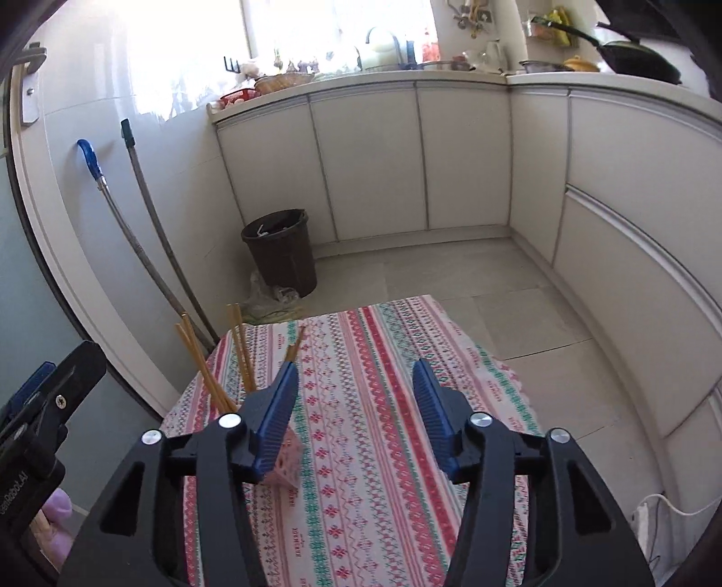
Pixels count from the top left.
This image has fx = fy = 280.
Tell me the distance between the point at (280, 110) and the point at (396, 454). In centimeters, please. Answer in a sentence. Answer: The distance separating the point at (280, 110) and the point at (396, 454) is roughly 111.0 cm.
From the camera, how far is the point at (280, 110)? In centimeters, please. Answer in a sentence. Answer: The z-distance from the camera to the point at (280, 110) is 85.7 cm.
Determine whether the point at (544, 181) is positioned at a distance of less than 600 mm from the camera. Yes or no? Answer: no
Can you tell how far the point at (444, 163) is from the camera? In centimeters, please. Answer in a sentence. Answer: Seen from the camera, the point at (444, 163) lies at a depth of 99.6 cm.
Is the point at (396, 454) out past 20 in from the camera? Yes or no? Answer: no
